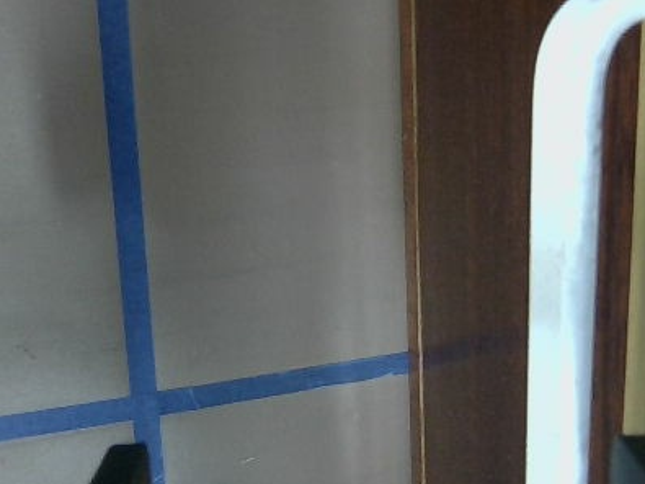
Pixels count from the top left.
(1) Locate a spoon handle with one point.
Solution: No spoon handle visible.
